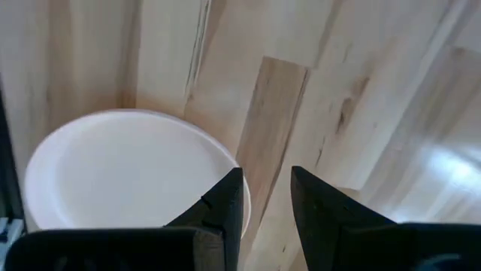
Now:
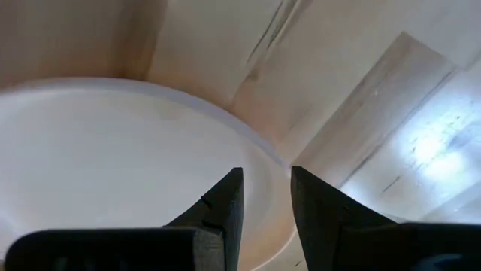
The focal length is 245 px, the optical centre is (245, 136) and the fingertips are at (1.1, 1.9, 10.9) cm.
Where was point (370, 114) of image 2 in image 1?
[272, 108]
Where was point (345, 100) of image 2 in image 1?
[251, 101]
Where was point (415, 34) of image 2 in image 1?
[273, 54]
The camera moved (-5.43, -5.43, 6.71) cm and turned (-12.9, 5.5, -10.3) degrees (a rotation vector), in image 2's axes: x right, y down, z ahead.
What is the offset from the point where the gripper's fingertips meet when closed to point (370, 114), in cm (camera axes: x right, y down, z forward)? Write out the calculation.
Match in image 1: (272, 108)
Lens distortion: small
With the camera's turn undone = (272, 108) rotated by (12.9, -5.5, 10.3) degrees = (259, 54)
Shift in x = 259 - 370 = -111 px
Pixels from centre = 259 - 245 = 14 px
Depth = (focal length * move right - pixels from centre * move ahead) / shift = (245 * (-5.43) - 14 * 6.71) / (-111) = (-1330.35 - 93.94) / (-111) = -1424.29 / (-111) = 12.8 cm
Right of the camera = (x - centre x) * depth / focal length = (370 - 245) * 12.8 / 245 = 6.5 cm
Down from the camera = (y - centre y) * depth / focal length = (114 - 136) * 12.8 / 245 = -1.1 cm
Offset = (right, down, depth) - fingertips = (6.5, -1.1, 12.8) - (1.1, 1.9, 10.9) = (5.4, -3.0, 1.9) cm
Between the fingers? no
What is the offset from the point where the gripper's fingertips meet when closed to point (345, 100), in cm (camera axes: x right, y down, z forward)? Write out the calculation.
Match in image 1: (251, 101)
Lens distortion: small
With the camera's turn undone = (251, 101) rotated by (12.9, -5.5, 10.3) degrees = (239, 42)
Shift in x = 239 - 345 = -106 px
Pixels from centre = 239 - 245 = -6 px
Depth = (focal length * move right - pixels from centre * move ahead) / shift = (245 * (-5.43) - (-6) * 6.71) / (-106) = (-1330.35 - (-40.26)) / (-106) = -1290.09 / (-106) = 12.2 cm
Right of the camera = (x - centre x) * depth / focal length = (345 - 245) * 12.2 / 245 = 5.0 cm
Down from the camera = (y - centre y) * depth / focal length = (100 - 136) * 12.2 / 245 = -1.8 cm
Offset = (right, down, depth) - fingertips = (5.0, -1.8, 12.2) - (1.1, 1.9, 10.9) = (3.9, -3.7, 1.3) cm
Between the fingers? no
